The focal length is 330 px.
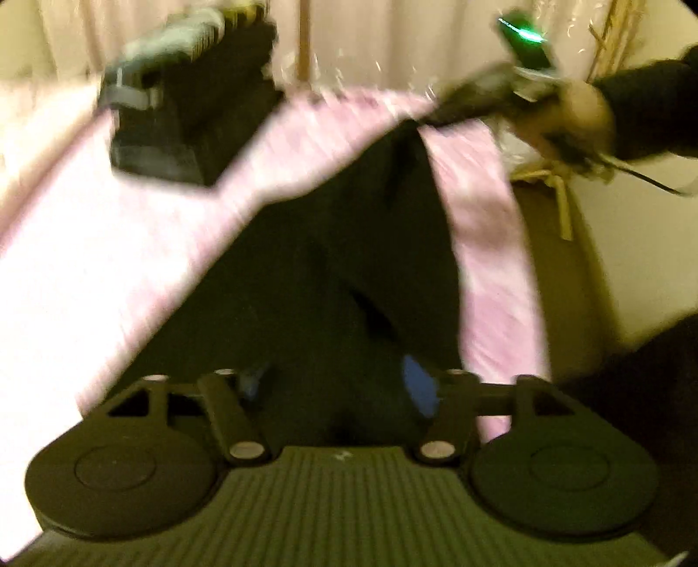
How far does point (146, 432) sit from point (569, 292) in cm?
157.6

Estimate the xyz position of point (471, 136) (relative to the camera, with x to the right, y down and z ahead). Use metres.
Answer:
(0.236, -0.287, 0.554)

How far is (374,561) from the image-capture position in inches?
1.38

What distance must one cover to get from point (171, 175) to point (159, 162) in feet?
0.103

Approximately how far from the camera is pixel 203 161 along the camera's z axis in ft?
1.390

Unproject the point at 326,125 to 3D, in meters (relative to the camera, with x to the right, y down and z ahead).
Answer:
(-0.041, -0.286, 0.540)

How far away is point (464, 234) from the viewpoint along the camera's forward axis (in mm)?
412

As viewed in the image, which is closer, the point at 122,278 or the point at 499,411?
the point at 499,411

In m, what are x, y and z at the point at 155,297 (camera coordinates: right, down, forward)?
(-0.239, 0.016, 0.351)

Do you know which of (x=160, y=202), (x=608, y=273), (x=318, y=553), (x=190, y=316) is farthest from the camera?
(x=608, y=273)

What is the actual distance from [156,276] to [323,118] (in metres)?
0.407

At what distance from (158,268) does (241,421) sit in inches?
14.78

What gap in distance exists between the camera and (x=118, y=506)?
3.6cm

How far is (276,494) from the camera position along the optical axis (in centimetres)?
4.9

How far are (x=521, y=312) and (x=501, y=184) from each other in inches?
9.74

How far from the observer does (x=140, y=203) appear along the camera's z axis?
431 mm

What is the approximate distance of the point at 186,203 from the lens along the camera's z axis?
43.4 cm

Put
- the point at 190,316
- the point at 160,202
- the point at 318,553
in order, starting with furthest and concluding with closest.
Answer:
the point at 160,202 → the point at 190,316 → the point at 318,553

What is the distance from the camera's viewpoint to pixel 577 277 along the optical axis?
50.49 inches

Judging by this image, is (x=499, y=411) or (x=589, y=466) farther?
(x=499, y=411)

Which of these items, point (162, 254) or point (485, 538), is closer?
point (485, 538)

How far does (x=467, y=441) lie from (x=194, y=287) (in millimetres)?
361

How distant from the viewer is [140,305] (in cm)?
34.3
